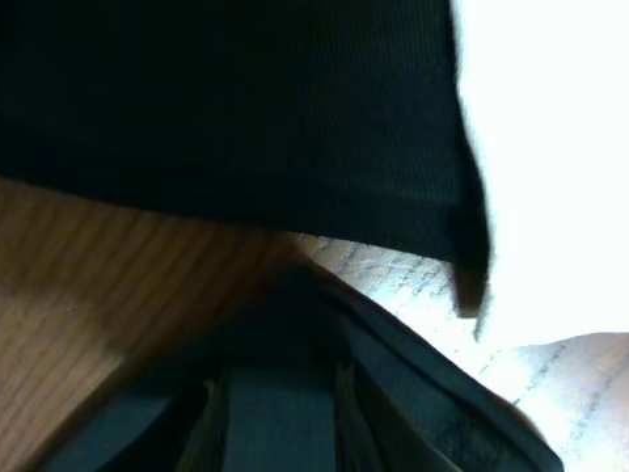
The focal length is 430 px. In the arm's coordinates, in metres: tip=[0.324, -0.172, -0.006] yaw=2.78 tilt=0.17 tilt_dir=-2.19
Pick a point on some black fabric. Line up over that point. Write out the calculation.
Black fabric: pixel (256, 112)
Where the gripper would land: (281, 373)
Gap right in the image ≈ -0.004 m
Gap up in the image ≈ 0.059 m
Image right, in the arm's axes = (cos(yaw), sin(yaw)) = (cos(2.78), sin(2.78)) = (-0.935, 0.354)
Image up, in the arm's axes = (-sin(yaw), cos(yaw)) = (-0.354, -0.935)
Move = gap right * image right + gap up * image up = -0.004 * (-0.935, 0.354) + 0.059 * (-0.354, -0.935) = (-0.017, -0.057) m
New position = tip + move = (0.324, -0.172) + (-0.017, -0.057) = (0.307, -0.229) m
Length of the move = sqrt((-0.017)^2 + (-0.057)^2) = 0.059 m
Already lined up (within 0.02 m)? 0.059 >= 0.02, so no
